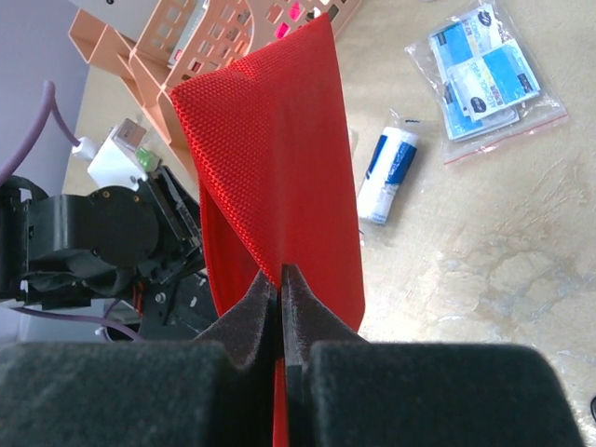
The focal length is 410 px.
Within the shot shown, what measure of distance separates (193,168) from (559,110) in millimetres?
361

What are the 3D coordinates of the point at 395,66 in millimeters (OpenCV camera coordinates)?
(90, -145, 379)

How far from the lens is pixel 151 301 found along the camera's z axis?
528 millimetres

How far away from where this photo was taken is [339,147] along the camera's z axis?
0.584 feet

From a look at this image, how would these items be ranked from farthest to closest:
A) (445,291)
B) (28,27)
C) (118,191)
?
(28,27)
(445,291)
(118,191)

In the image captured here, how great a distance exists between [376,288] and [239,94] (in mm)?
290

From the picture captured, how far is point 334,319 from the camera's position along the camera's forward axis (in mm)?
93

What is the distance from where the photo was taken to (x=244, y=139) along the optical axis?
0.110m

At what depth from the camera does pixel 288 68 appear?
134 millimetres

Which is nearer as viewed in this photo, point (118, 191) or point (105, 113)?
point (118, 191)

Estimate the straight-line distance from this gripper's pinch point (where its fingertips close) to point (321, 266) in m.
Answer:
0.021

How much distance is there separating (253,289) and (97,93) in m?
0.681

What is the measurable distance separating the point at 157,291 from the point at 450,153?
38.9cm

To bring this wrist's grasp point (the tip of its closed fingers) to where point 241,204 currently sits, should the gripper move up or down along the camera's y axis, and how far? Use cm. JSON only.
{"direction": "up", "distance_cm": 2.3}

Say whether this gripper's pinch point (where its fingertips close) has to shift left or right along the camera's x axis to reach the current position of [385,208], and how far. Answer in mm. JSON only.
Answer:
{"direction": "right", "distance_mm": 81}

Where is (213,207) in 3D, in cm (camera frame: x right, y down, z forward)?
(-2.5, -0.5, 12.2)

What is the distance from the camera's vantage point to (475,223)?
12.98 inches

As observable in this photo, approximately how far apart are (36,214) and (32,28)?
1.781ft

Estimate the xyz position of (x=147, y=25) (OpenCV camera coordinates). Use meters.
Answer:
(-0.168, -0.221, 0.447)

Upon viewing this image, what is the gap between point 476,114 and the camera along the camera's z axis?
1.051ft

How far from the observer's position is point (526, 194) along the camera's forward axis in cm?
31.2

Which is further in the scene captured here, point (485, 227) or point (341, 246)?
point (485, 227)

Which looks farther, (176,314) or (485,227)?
(176,314)

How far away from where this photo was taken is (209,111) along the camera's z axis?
0.339 feet

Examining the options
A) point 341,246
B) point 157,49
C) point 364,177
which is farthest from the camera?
point 157,49

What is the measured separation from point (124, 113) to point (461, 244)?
52.4 centimetres

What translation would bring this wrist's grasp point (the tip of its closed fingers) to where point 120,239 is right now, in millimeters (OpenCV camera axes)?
(-110, -7, 112)
